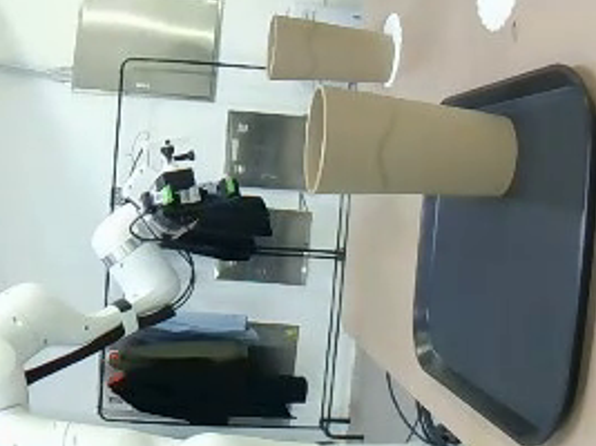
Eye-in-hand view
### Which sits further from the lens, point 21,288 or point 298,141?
point 298,141

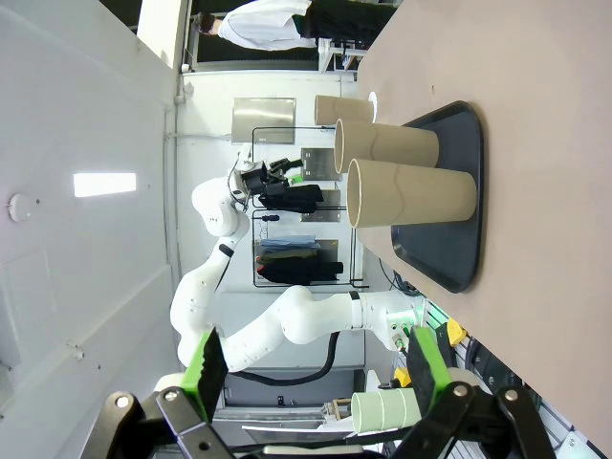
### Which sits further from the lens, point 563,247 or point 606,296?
point 563,247

